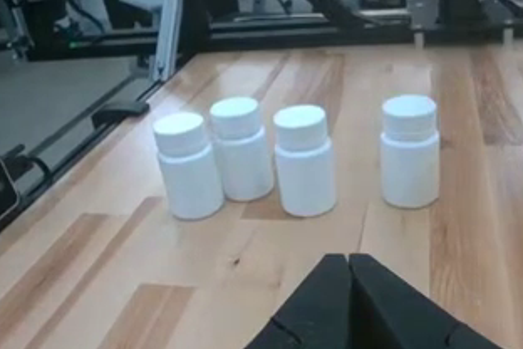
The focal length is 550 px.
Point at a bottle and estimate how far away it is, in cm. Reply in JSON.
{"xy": [411, 111], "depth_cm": 35.2}
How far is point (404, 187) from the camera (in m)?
0.376
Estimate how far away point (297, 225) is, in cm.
38.0
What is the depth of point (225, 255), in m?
0.359
